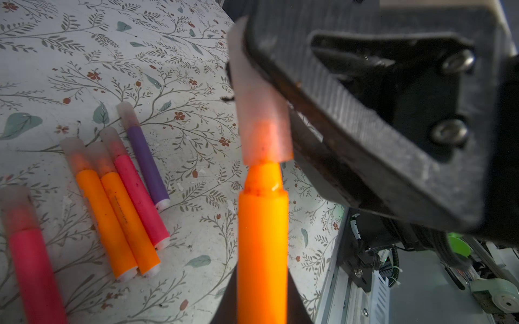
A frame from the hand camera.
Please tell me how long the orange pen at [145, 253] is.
5.3 inches
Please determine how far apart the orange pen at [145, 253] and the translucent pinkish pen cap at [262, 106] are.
6.7 inches
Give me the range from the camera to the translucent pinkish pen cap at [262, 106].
2.1 inches
